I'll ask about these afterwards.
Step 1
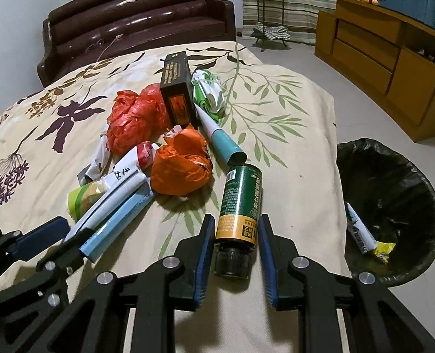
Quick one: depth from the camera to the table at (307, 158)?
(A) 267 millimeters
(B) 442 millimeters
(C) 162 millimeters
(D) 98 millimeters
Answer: (C) 162 millimeters
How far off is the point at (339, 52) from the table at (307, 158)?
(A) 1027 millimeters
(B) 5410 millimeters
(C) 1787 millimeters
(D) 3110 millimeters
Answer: (C) 1787 millimeters
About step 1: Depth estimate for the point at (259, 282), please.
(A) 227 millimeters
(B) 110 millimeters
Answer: (B) 110 millimeters
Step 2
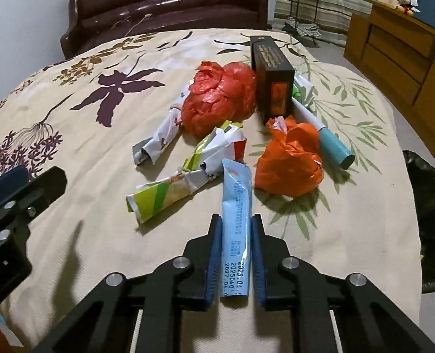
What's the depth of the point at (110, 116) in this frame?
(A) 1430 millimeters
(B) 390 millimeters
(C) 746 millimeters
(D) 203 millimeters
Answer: (D) 203 millimeters
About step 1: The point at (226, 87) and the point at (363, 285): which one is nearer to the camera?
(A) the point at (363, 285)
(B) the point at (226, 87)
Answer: (A) the point at (363, 285)
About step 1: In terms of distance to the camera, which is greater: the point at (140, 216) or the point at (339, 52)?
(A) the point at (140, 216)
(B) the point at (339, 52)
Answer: (B) the point at (339, 52)
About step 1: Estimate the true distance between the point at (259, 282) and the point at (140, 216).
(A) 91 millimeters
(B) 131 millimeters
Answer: (A) 91 millimeters
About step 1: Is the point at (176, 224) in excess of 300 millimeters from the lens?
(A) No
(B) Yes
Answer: (A) No
